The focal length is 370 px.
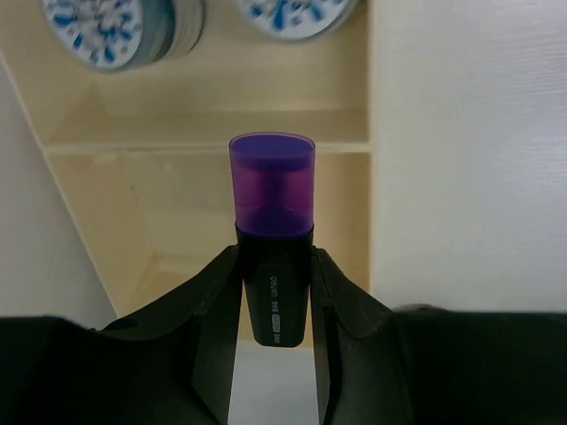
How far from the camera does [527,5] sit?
204 millimetres

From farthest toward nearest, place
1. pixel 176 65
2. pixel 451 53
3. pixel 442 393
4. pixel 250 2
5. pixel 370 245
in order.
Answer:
pixel 370 245 → pixel 176 65 → pixel 451 53 → pixel 250 2 → pixel 442 393

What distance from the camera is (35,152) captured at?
298mm

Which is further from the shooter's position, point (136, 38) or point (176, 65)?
point (176, 65)

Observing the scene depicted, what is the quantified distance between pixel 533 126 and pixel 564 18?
6.3cm

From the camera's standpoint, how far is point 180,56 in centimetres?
26.4

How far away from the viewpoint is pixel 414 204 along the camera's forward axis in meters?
0.283

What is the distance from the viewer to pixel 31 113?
9.50 inches

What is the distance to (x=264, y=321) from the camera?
14.3 centimetres

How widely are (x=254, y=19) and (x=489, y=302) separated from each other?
0.954 feet

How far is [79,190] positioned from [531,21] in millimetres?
323

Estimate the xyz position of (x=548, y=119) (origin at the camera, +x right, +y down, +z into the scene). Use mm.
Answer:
(171, -60, 230)

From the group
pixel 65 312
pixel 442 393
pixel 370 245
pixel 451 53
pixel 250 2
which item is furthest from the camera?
pixel 65 312

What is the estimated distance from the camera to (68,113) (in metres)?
0.270

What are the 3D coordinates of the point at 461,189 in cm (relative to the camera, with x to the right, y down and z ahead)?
(13.2, -1.7, 26.8)

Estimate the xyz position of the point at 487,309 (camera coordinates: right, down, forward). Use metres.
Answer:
(0.178, 0.084, 0.316)

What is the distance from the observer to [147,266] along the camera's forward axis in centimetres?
36.8

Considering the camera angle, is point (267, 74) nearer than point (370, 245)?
Yes

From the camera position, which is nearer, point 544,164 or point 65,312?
point 544,164

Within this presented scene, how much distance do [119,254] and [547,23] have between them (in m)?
0.353

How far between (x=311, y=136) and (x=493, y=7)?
130 millimetres

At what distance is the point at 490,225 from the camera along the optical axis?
0.276m

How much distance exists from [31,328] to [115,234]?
0.314 metres
